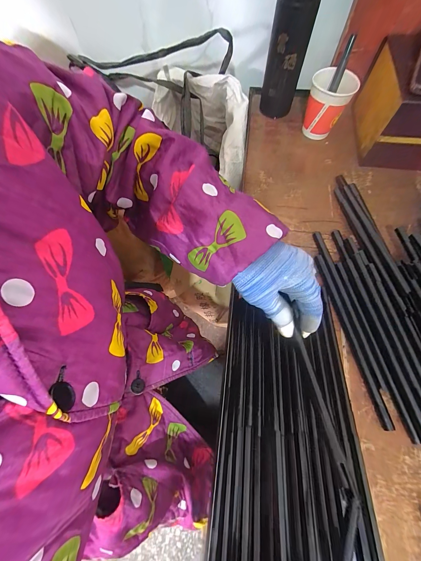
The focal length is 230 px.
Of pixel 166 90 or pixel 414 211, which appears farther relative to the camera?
pixel 166 90

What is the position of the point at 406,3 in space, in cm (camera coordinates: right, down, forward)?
(30.5, -43.0, 35.2)

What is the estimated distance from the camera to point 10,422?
0.409 ft

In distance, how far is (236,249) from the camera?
20.3 cm

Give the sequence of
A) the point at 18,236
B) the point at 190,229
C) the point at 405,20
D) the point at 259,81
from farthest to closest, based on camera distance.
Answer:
the point at 259,81
the point at 405,20
the point at 190,229
the point at 18,236

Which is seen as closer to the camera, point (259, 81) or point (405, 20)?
point (405, 20)

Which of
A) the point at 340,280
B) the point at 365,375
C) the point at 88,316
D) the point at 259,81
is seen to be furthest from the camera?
the point at 259,81

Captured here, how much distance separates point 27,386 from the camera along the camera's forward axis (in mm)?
118

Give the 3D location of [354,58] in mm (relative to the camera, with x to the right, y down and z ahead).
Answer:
(265, -409, 417)

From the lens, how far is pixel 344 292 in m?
0.33

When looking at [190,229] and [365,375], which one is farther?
[365,375]

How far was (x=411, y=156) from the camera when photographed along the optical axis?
39.7 centimetres

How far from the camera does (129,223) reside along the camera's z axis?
0.31 meters

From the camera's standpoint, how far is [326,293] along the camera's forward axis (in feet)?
1.08

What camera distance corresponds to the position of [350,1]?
0.43 metres

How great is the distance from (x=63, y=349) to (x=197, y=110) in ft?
1.78

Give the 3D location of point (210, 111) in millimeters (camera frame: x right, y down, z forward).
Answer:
(1, -370, 496)

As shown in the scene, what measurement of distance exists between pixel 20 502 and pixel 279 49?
2.029ft

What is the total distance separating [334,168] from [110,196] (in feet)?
1.31

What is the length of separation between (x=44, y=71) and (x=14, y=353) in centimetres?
20.8

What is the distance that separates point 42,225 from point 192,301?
589 mm

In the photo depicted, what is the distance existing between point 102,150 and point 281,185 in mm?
311

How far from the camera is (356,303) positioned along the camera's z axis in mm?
323
